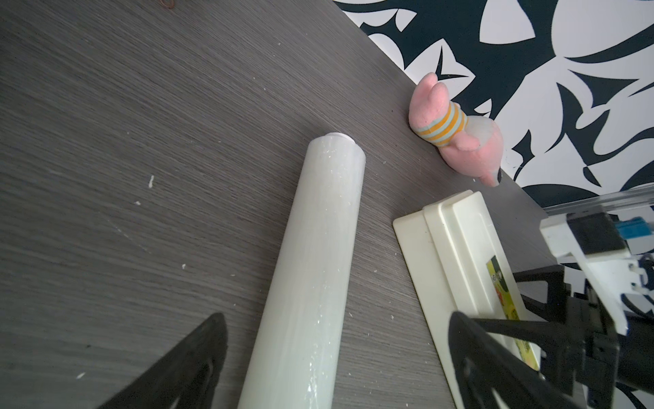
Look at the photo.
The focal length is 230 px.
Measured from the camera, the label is 0.250 m away.
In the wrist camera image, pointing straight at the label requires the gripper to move down.
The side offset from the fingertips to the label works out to 0.212 m right.
